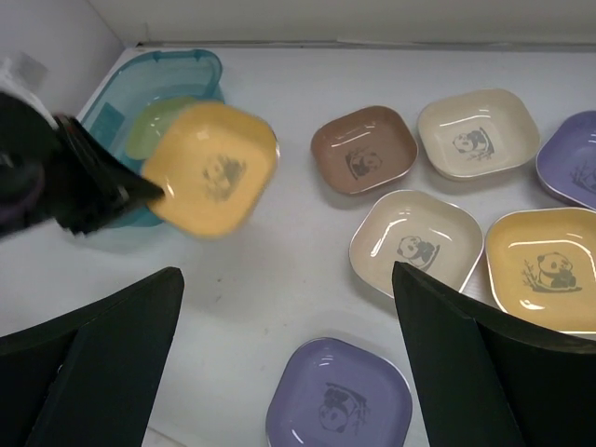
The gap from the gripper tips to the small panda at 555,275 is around 40.8 cm.
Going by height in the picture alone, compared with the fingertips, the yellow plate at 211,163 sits higher.
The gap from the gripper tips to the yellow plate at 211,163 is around 30.3 cm.
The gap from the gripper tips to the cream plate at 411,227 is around 38.0 cm.
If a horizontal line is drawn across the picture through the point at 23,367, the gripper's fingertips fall above it.
